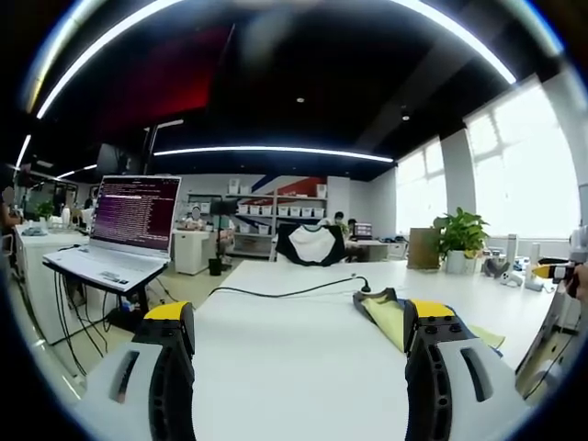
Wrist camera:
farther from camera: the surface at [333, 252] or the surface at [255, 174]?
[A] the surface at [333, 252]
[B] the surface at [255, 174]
[B]

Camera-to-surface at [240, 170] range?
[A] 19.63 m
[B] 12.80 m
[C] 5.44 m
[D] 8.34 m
[C]

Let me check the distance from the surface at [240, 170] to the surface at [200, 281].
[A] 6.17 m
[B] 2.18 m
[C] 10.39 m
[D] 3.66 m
[D]

